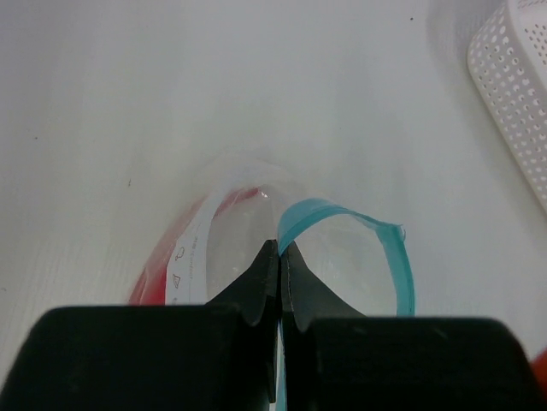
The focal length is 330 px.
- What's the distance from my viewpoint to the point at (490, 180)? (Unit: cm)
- ~38.2 cm
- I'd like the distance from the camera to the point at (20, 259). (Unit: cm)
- ~26.6 cm
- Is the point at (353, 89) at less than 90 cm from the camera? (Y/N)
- Y
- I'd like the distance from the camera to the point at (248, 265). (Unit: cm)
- ~30.9 cm
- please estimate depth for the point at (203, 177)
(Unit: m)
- ~0.310 m
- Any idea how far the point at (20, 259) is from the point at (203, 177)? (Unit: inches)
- ~6.4 in
